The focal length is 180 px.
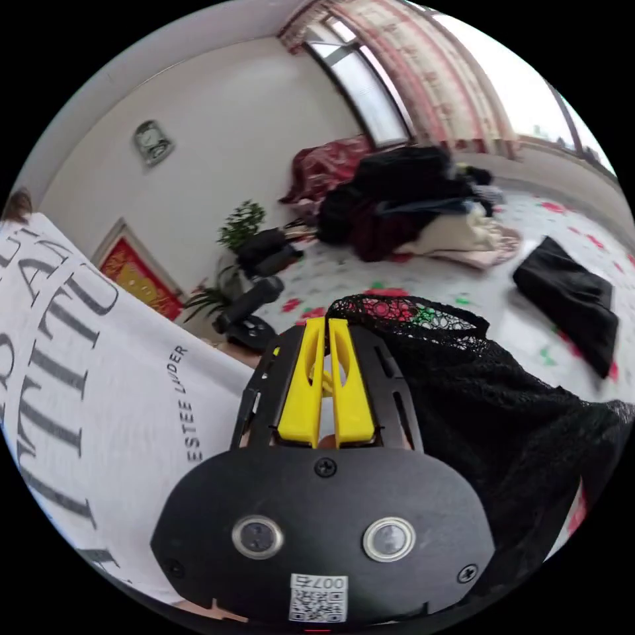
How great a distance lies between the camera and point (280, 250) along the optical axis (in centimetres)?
103.5

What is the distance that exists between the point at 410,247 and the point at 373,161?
14.32 inches

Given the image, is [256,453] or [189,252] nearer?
[256,453]

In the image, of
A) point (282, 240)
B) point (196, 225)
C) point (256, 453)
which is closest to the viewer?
point (256, 453)

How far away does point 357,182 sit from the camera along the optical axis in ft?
1.924

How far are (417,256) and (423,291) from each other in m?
0.215

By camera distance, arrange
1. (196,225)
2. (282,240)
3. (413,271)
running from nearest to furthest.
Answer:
(413,271)
(282,240)
(196,225)

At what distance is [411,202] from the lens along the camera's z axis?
519 millimetres

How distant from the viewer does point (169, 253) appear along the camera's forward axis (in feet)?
4.461

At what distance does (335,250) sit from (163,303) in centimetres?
195.4

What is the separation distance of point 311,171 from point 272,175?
1.539 feet

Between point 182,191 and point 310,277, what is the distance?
1.613 meters

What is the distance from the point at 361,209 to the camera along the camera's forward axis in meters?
0.749

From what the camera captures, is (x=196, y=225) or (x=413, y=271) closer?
(x=413, y=271)

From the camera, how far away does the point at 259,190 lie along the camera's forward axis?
150.2 centimetres

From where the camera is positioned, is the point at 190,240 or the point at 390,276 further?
the point at 190,240

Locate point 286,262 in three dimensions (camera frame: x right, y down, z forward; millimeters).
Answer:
(-184, -364, 1074)

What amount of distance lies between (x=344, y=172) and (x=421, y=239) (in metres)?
1.243

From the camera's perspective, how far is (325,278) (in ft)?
2.610

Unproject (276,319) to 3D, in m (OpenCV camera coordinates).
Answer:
(-0.163, -0.016, 0.733)

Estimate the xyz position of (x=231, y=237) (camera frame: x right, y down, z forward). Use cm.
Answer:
(-65.1, -64.9, 123.3)

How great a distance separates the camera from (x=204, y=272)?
1.588 meters

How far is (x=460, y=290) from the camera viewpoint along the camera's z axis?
42.7cm
